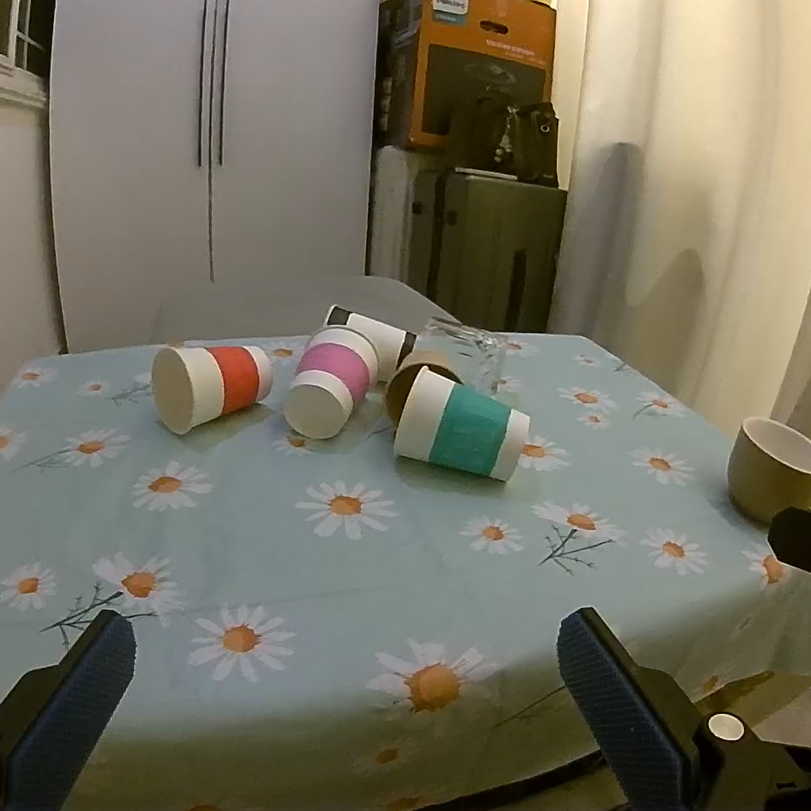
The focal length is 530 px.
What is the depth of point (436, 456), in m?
0.39
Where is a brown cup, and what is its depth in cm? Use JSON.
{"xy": [778, 468], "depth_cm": 33.0}
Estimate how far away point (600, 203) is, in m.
1.06
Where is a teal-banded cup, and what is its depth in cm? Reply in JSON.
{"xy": [454, 425], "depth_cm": 37.7}
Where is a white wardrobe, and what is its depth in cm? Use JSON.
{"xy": [216, 22], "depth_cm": 110.6}
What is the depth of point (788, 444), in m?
0.38
